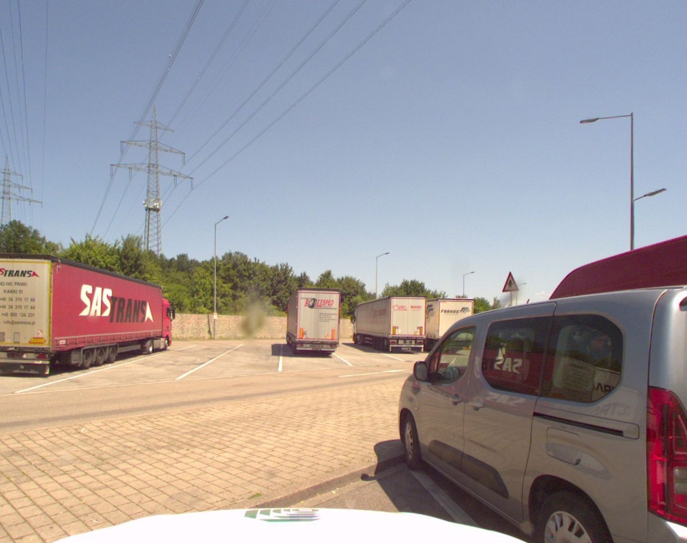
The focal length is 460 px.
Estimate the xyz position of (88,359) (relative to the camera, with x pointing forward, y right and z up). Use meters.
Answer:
(16.63, -10.15, -3.33)

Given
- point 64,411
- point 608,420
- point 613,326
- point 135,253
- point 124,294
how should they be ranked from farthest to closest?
1. point 135,253
2. point 124,294
3. point 64,411
4. point 613,326
5. point 608,420

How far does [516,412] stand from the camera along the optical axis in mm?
3070

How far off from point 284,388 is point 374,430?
5.75 meters

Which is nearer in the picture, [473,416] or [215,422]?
[473,416]

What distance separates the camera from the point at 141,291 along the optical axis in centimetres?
2301

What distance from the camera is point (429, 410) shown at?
462 cm

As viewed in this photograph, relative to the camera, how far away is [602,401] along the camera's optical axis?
2.47 m

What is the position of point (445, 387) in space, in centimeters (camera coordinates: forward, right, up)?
(427, 89, -104)

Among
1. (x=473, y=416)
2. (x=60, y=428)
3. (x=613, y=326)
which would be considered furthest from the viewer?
(x=60, y=428)

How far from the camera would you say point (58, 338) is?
14.1 metres

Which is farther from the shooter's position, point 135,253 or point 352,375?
point 135,253

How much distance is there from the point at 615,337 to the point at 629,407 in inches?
14.5

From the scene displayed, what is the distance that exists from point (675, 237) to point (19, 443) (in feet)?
25.8

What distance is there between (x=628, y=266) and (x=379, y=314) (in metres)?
30.1

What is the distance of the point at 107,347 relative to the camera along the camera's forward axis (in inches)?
724

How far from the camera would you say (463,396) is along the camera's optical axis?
396 cm

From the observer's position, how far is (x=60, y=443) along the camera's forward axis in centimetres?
506

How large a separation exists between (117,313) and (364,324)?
2583cm

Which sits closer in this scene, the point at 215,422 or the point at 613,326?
the point at 613,326

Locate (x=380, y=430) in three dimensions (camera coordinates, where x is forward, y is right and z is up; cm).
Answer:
(665, 51, -230)

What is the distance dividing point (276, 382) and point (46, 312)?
25.3ft

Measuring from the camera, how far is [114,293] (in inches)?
756
